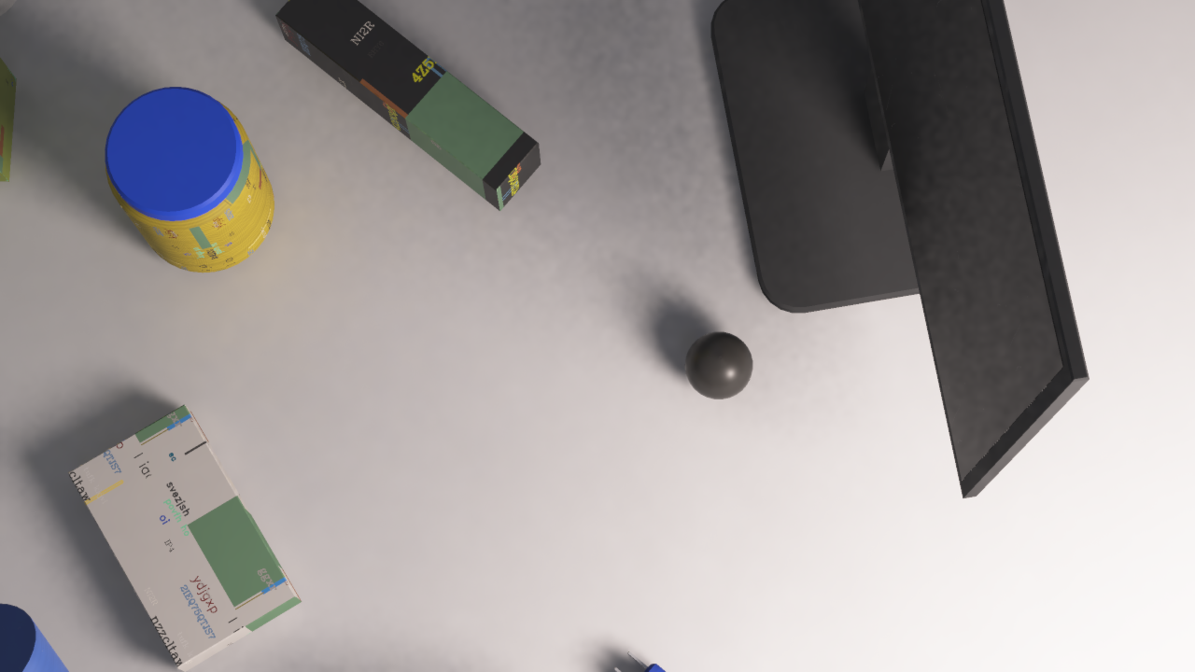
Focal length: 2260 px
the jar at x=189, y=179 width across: 8cm
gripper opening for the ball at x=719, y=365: 4cm
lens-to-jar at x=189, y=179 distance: 134cm
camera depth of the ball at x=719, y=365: 140cm
